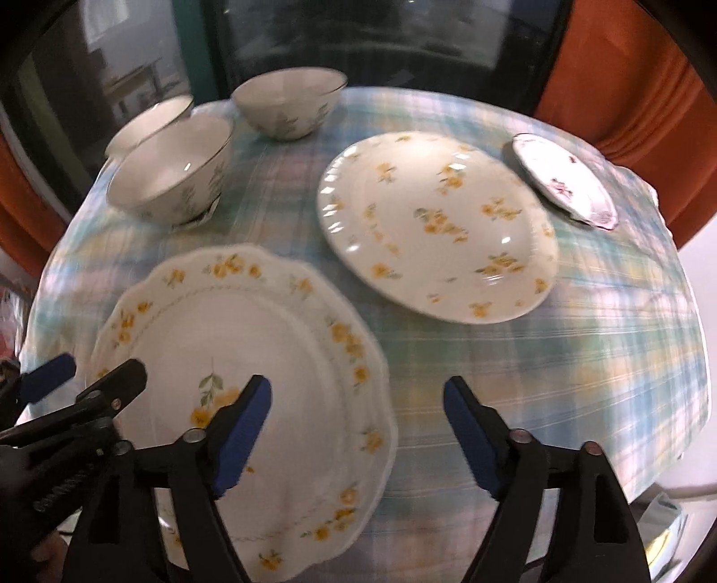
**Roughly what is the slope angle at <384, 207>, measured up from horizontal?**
Approximately 18°

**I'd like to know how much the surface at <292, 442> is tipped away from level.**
Approximately 9°

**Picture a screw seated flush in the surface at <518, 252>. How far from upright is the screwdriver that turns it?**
Approximately 43°

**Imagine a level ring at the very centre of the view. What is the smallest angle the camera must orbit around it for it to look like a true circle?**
Approximately 27°

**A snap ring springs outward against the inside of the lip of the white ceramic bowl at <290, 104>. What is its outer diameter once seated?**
Approximately 113 mm

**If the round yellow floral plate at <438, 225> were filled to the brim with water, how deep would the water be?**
Approximately 28 mm

